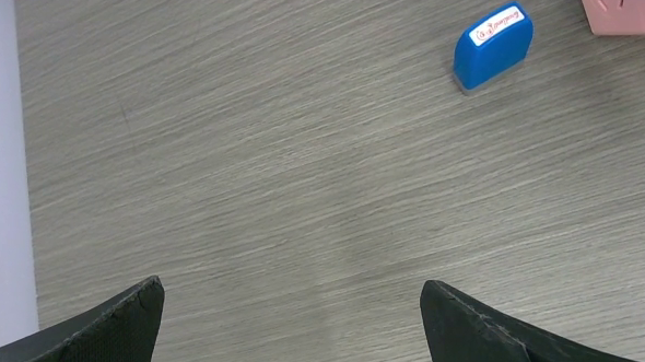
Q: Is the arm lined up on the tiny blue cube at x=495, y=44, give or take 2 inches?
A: no
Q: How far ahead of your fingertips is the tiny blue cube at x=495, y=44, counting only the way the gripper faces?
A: roughly 6.3 inches
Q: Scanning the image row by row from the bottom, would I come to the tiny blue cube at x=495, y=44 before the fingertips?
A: no
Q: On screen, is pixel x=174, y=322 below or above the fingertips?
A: below
